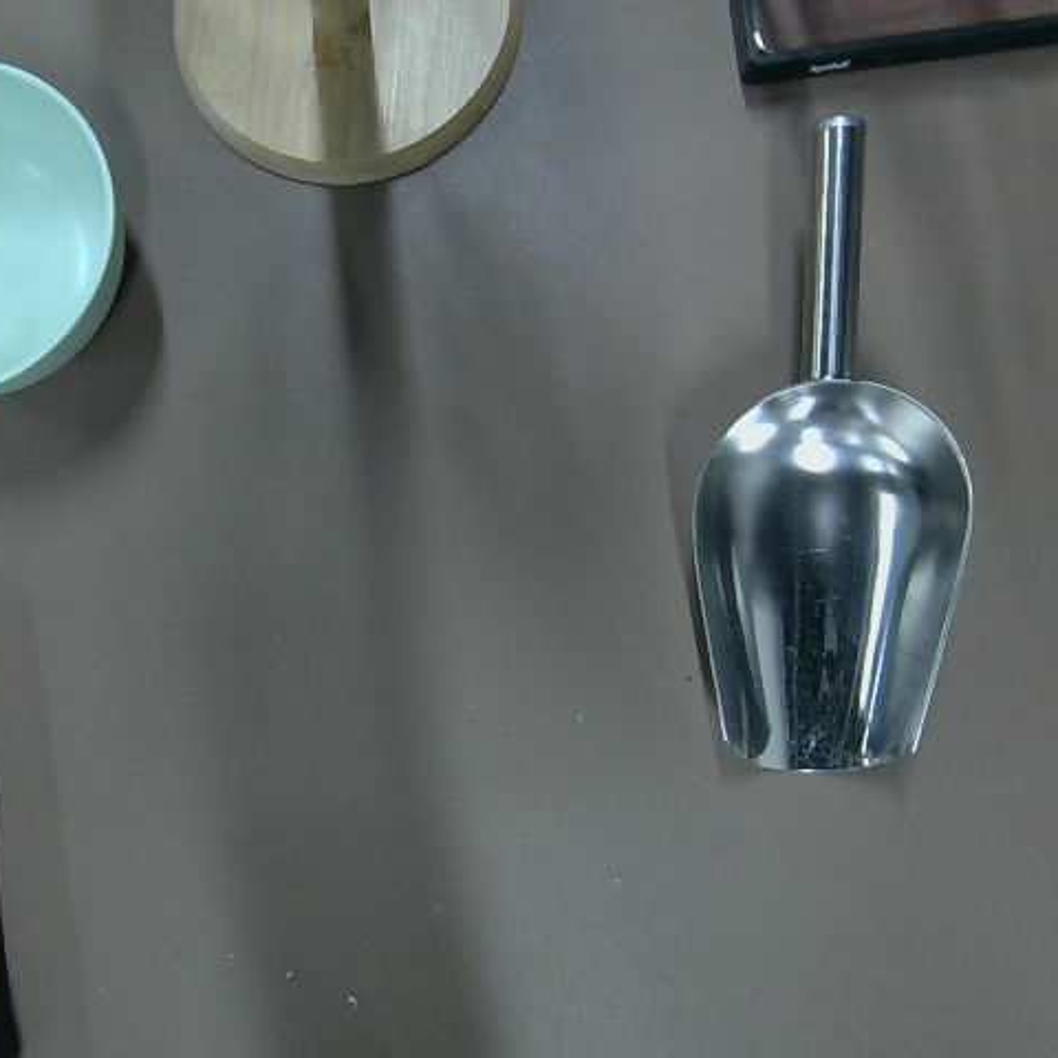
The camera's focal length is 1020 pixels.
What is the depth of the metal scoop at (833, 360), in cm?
36.5
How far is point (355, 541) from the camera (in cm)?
41.5
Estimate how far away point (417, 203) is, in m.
0.43
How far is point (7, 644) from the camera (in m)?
0.42
